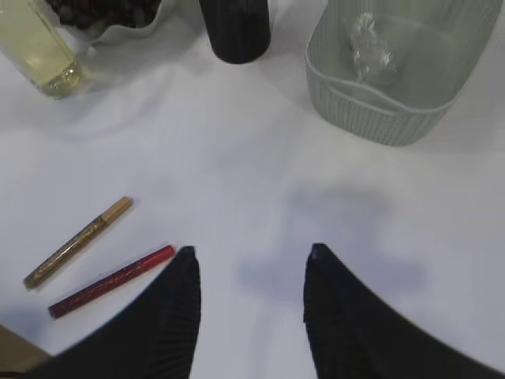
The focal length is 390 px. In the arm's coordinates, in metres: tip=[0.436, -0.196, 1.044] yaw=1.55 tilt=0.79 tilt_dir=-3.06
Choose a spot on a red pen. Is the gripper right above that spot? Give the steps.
Red pen: at (134, 270)
Where the gripper would land: (274, 298)
Gap right in the picture: about -0.140 m
Gap up in the picture: about 0.029 m
Picture right, in the arm's axes = (cos(yaw), sin(yaw)) = (cos(1.55), sin(1.55)) = (0.021, 1.000)
Picture up, in the arm's axes = (-sin(yaw), cos(yaw)) = (-1.000, 0.021)
Move = gap right * picture right + gap up * picture up = -0.140 * (0.021, 1.000) + 0.029 * (-1.000, 0.021) = (-0.032, -0.139) m
New position = tip + move = (0.436, -0.196) + (-0.032, -0.139) = (0.404, -0.335) m
Distance to move = sqrt((-0.032)^2 + (-0.139)^2) = 0.143 m
Lined up (within 0.02 m)? 0.143 >= 0.02, so no
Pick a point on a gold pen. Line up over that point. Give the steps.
Gold pen: at (67, 252)
Where the gripper would land: (274, 298)
Gap right in the picture: about -0.215 m
Gap up in the picture: about 0.051 m
Picture right, in the arm's axes = (cos(yaw), sin(yaw)) = (cos(1.55), sin(1.55)) = (0.021, 1.000)
Picture up, in the arm's axes = (-sin(yaw), cos(yaw)) = (-1.000, 0.021)
Move = gap right * picture right + gap up * picture up = -0.215 * (0.021, 1.000) + 0.051 * (-1.000, 0.021) = (-0.056, -0.214) m
New position = tip + move = (0.436, -0.196) + (-0.056, -0.214) = (0.380, -0.410) m
Distance to move = sqrt((-0.056)^2 + (-0.214)^2) = 0.221 m
Lined up before moving (within 0.02 m)? 0.221 >= 0.02, so no
